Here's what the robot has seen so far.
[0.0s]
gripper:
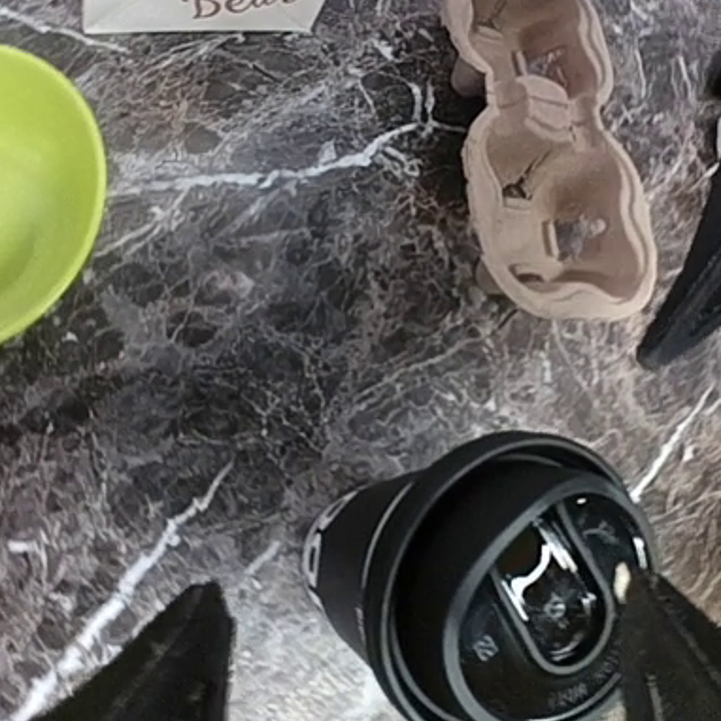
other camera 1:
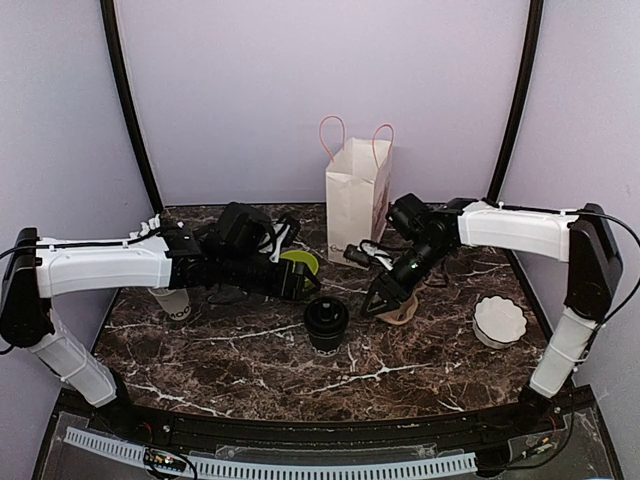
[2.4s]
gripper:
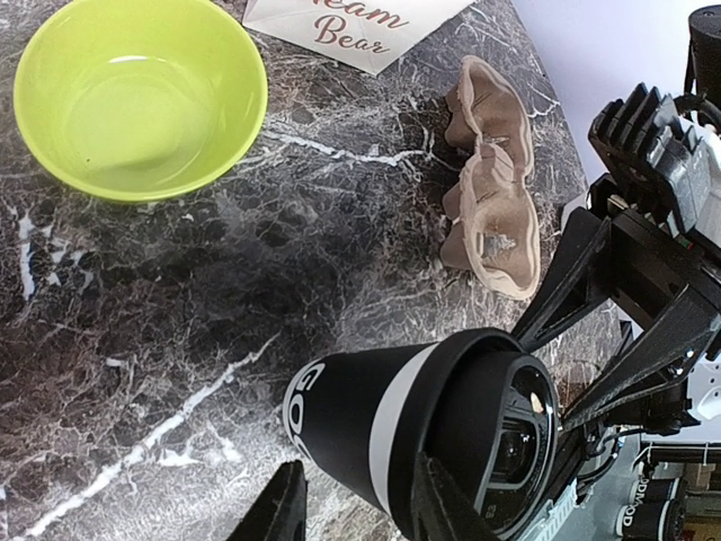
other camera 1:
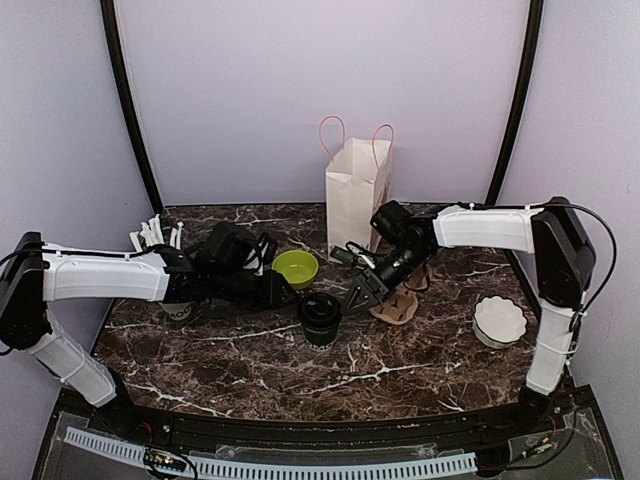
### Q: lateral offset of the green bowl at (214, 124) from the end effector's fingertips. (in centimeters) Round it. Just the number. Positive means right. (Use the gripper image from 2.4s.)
-7

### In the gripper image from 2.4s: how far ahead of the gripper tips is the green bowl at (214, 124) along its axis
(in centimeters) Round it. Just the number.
13

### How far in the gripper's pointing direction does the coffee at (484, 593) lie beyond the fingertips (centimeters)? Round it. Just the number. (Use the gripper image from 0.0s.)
3

